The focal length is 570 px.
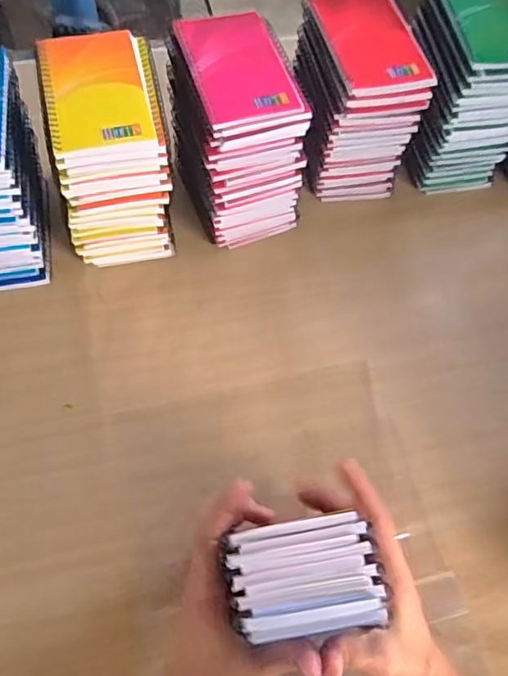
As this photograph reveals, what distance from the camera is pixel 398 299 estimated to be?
59.4 cm

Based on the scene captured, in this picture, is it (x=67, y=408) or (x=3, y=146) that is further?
(x=67, y=408)

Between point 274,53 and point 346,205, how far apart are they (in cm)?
19.5

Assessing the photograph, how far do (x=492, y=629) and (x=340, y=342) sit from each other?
0.27 meters

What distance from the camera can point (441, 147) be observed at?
0.60m

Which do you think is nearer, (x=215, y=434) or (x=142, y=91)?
(x=142, y=91)

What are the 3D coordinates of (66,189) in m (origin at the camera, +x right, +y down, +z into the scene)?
(-0.154, -0.122, 0.463)

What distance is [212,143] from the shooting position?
0.49m

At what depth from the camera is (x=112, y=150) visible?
1.481 ft

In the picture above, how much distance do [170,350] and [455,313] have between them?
0.980 ft

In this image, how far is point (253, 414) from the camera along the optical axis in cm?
51.9

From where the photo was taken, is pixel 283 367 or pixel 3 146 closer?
pixel 3 146

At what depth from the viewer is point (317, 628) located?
33.1cm

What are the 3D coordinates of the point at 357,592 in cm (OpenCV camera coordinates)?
(6.2, 15.1, 33.8)

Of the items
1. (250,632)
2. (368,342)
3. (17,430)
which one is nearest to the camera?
(250,632)

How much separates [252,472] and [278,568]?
0.15m

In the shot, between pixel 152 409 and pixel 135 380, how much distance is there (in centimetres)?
3.2

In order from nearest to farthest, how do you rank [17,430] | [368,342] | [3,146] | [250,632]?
[250,632] → [3,146] → [17,430] → [368,342]

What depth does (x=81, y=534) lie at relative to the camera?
469 mm

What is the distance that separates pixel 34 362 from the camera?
0.53 m

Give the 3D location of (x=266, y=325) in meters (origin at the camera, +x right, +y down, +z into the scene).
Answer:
(0.013, -0.013, 0.562)

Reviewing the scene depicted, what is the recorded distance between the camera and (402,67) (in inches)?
19.80

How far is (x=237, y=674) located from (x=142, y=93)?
42.9cm
